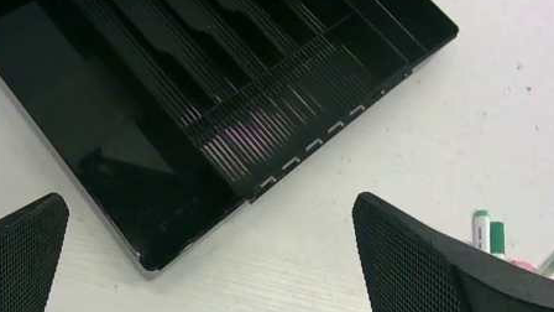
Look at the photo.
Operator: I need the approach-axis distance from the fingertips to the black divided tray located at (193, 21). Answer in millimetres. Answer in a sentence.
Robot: The axial distance from the jaws to the black divided tray located at (193, 21) is 326 millimetres.
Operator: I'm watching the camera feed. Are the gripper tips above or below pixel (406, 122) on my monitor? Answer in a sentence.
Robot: The gripper tips appear below pixel (406, 122) in the photo.
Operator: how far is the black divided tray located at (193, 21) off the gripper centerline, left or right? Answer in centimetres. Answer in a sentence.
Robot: Measured left/right from the fingertips, the black divided tray located at (193, 21) sits 2.5 centimetres to the left.
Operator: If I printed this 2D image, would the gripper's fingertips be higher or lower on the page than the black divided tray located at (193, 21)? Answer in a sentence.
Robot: The gripper's fingertips are lower in the 2D image.
